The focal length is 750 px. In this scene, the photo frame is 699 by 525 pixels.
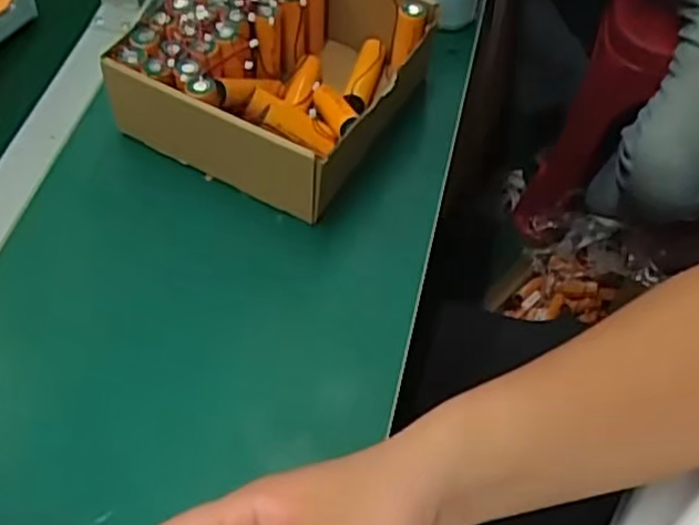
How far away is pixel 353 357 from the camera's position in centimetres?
49.7

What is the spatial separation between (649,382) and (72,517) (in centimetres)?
33.0

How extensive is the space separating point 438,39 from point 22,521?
1.669ft

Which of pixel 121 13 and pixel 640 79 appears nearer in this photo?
pixel 121 13

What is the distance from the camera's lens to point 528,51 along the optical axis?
1293mm

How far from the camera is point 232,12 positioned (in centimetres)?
56.6

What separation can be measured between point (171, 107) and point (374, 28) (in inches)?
7.78

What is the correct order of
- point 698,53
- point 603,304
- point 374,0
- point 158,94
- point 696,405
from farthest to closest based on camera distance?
1. point 603,304
2. point 698,53
3. point 374,0
4. point 158,94
5. point 696,405

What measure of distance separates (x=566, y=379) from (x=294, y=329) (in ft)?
0.614

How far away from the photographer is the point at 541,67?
1349mm

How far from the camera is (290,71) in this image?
639mm

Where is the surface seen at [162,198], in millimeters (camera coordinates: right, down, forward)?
(-144, -49, 572)

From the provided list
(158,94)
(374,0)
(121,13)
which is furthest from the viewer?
(121,13)

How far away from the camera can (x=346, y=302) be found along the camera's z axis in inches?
20.90

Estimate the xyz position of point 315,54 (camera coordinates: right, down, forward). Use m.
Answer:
(-0.029, -0.172, 0.632)

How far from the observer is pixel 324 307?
0.524m

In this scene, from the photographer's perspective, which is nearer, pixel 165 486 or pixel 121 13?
pixel 165 486

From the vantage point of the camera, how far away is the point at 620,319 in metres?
0.429

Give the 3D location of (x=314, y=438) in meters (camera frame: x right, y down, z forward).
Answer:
(-0.022, 0.110, 0.465)

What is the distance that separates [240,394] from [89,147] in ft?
0.780

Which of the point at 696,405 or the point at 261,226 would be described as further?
the point at 261,226

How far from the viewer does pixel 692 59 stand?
105.8 centimetres
